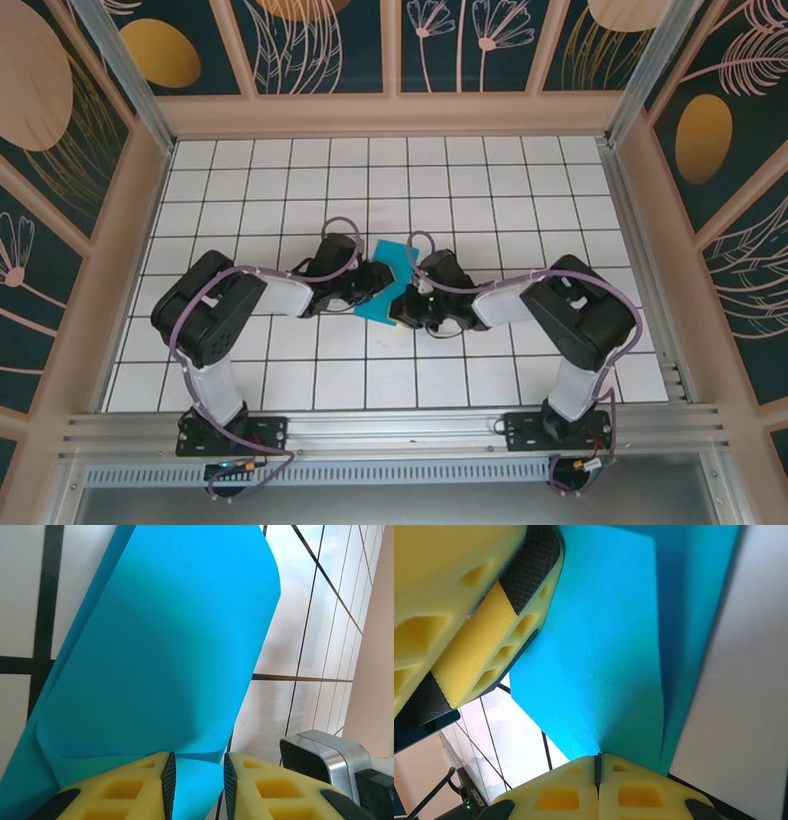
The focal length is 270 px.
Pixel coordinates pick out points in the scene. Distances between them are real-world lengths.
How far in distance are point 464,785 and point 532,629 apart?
16.31 inches

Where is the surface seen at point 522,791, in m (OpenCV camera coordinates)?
(-0.017, 0.030, 0.068)

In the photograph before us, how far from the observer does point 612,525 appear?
0.061 meters

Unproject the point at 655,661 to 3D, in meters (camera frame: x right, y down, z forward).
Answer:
(0.015, -0.003, 0.063)

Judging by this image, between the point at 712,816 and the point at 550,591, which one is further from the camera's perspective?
the point at 550,591

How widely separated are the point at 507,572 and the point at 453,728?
384mm

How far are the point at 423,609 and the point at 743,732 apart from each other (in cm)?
6.0

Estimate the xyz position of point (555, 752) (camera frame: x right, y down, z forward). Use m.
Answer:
(-0.017, 0.038, 0.129)

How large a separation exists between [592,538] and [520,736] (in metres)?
0.126

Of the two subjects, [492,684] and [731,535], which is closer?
[731,535]

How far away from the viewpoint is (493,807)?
0.062m

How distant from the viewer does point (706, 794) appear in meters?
0.065

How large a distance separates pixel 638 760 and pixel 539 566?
0.061 metres

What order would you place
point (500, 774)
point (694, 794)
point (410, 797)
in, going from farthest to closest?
point (410, 797) → point (500, 774) → point (694, 794)

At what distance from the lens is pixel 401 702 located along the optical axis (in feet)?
0.189

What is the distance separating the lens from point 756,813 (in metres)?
0.056

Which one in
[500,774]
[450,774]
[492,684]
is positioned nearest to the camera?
[492,684]

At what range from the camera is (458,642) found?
81 millimetres

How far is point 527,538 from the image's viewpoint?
70 mm

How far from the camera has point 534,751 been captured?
15.0 cm

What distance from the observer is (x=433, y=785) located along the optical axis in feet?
2.106

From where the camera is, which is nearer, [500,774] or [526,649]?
[526,649]

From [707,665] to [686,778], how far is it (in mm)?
32
